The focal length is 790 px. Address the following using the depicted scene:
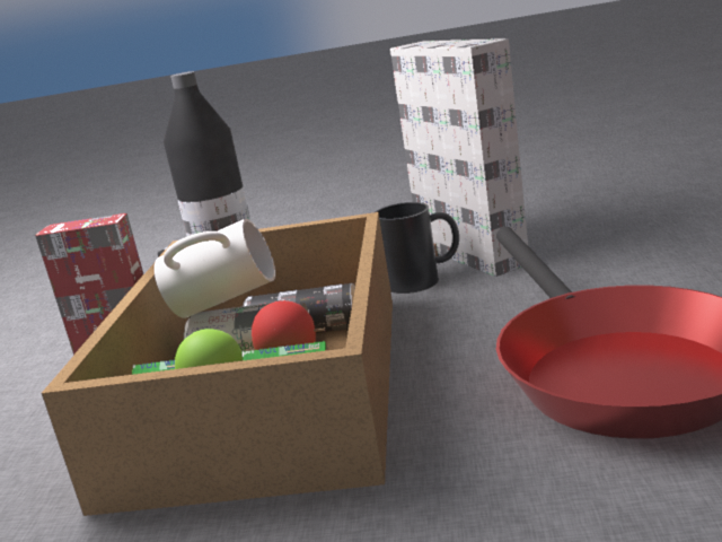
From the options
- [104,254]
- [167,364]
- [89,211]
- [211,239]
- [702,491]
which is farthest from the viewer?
[89,211]

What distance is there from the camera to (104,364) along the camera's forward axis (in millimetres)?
719

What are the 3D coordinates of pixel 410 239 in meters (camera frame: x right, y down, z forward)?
(0.062, -0.039, 0.990)

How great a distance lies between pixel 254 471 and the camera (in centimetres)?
64.5

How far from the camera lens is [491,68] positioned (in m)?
0.939

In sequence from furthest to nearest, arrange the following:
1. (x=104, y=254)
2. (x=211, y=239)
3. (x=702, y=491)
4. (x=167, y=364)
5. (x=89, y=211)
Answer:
(x=89, y=211) > (x=104, y=254) > (x=211, y=239) > (x=167, y=364) > (x=702, y=491)

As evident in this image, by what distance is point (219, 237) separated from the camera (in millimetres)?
804

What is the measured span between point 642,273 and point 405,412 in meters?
0.388

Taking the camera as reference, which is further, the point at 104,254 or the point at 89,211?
the point at 89,211

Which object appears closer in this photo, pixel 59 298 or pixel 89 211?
pixel 59 298

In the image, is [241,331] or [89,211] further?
[89,211]

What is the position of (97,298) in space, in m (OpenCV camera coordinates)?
(-0.300, 0.031, 0.895)

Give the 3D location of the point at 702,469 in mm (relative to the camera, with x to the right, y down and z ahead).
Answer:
(259, 150, 596)

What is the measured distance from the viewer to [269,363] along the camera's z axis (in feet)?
2.010

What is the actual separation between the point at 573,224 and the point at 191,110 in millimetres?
571

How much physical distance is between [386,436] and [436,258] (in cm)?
38.1

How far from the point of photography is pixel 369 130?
7.049 feet

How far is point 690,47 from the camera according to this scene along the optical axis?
2597 millimetres

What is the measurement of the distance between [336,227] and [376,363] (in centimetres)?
28.8

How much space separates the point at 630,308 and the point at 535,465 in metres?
0.256

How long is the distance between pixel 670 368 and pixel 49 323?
838 mm

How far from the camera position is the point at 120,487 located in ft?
2.157

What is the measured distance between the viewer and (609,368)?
2.455 ft
